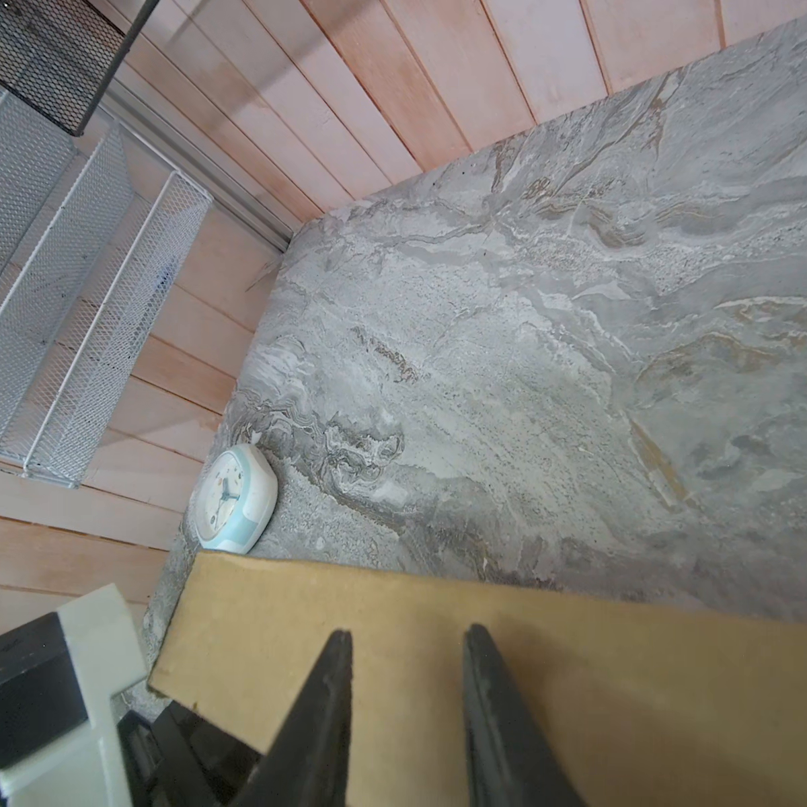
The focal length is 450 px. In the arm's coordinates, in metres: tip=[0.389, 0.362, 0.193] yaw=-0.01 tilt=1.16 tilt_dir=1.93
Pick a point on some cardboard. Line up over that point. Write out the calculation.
Cardboard: pixel (682, 707)
Spot straight below the gripper: (429, 655)
Offset right in the picture ≈ 0.048 m
Offset up in the picture ≈ -0.009 m
Picture right, in the arm's axes = (cos(yaw), sin(yaw)) = (cos(-0.01), sin(-0.01)) = (1.000, -0.010)
Picture up, in the arm's axes = (-sin(yaw), cos(yaw)) = (0.010, 1.000)
Move = offset right × picture right + offset up × picture up = 0.048 × (1.000, -0.010) + (-0.009) × (0.010, 1.000) = (0.048, -0.009) m
Goal = tip + move = (0.389, 0.362) + (0.048, -0.009) = (0.437, 0.353) m
Length of the move = √(0.048² + (-0.009)²) = 0.049 m
Lined up to begin with (within 0.02 m)? 0.049 ≥ 0.02, so no
